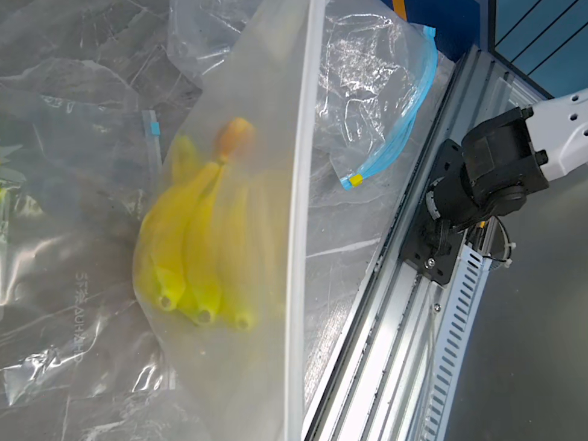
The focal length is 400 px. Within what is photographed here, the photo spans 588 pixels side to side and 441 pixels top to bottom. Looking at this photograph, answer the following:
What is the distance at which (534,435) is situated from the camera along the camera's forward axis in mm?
462

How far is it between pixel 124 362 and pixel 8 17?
1.160 feet

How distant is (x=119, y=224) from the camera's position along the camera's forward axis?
391 millimetres

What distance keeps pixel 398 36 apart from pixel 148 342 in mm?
386

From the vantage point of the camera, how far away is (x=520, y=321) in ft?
1.70

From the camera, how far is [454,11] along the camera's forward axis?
26.65 inches

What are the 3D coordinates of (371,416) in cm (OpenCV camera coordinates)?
(7.9, 19.0, 40.5)

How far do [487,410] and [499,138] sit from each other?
285mm

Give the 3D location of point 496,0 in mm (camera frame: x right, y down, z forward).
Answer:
(305, -307, 639)

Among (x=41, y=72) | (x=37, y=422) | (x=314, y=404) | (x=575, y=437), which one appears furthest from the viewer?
(x=575, y=437)

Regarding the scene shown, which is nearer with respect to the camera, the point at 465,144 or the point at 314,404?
the point at 314,404

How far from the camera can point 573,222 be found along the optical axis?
62.5 centimetres

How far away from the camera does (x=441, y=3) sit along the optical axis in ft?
2.23

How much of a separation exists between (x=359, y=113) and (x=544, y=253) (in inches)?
13.86

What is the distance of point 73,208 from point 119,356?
5.41 inches

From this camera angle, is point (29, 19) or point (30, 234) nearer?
point (30, 234)

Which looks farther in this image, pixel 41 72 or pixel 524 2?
pixel 524 2

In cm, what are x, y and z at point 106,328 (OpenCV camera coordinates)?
(-16.6, 9.0, 35.3)

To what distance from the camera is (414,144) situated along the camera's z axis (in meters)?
0.57

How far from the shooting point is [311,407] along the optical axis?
38.8cm

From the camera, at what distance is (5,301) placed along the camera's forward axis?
0.34 m

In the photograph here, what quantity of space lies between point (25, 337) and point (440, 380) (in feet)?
1.36

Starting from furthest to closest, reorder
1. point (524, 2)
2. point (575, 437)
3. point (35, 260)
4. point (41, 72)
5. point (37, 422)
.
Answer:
point (524, 2), point (575, 437), point (41, 72), point (35, 260), point (37, 422)
